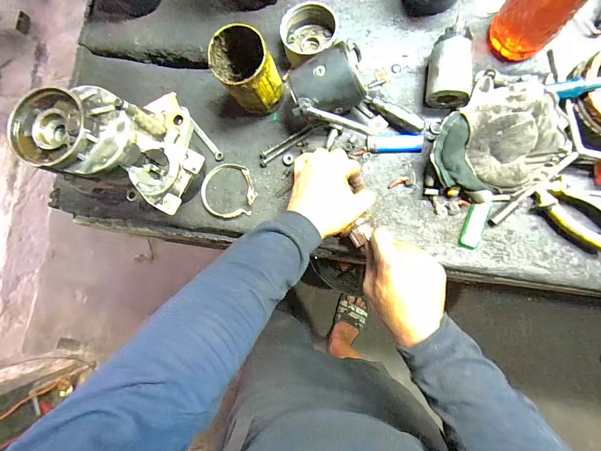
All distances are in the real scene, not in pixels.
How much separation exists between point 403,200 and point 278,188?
189mm

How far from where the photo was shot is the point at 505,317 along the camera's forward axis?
107.1cm

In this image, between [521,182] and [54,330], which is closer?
[521,182]

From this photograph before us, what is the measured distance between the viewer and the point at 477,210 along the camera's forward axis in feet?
1.359

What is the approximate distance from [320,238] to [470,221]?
0.217 m

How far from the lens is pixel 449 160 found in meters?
0.393

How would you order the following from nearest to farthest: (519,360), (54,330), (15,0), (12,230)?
(519,360)
(54,330)
(12,230)
(15,0)

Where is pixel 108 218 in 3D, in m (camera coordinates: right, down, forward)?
(-0.324, -0.011, 0.503)

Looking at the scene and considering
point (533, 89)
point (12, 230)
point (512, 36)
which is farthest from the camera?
point (12, 230)

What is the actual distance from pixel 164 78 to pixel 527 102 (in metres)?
0.523

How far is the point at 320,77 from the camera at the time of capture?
375mm

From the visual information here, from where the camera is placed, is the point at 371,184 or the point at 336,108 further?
the point at 371,184

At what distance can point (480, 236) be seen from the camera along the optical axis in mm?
412

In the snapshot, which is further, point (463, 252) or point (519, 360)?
point (519, 360)

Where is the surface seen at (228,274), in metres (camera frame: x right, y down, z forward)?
(-0.075, 0.051, 0.313)

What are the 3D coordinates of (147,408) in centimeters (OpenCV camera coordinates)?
(-10.7, 12.8, 20.9)

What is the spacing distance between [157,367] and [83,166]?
0.679 ft

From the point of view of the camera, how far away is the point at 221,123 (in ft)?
1.602

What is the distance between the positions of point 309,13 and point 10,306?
1797mm

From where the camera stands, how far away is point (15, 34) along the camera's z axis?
1659 millimetres

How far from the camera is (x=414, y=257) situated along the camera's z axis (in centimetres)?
34.5

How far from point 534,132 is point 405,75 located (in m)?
0.187

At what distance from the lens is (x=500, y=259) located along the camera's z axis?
0.408 m
